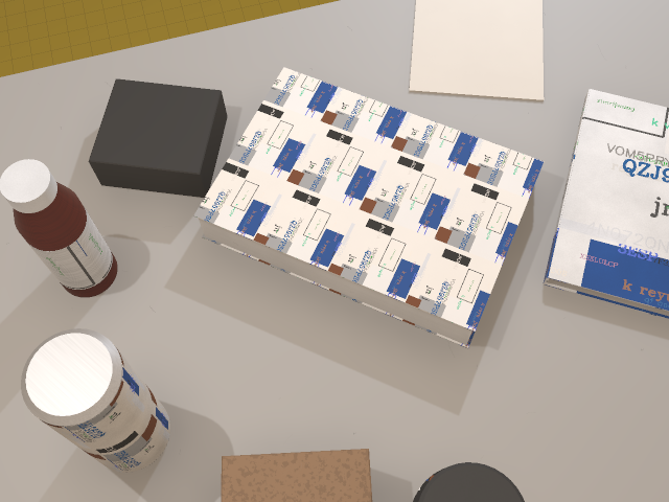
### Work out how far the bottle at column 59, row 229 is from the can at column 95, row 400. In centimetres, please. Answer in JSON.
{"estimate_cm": 13.5}

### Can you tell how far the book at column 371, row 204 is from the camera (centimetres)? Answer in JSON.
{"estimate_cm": 57.2}

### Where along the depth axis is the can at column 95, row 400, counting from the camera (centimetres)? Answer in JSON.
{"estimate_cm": 41.1}

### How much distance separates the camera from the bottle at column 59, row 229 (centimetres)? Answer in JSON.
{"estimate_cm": 49.9}

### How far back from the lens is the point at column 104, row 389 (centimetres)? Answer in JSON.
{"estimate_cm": 41.4}

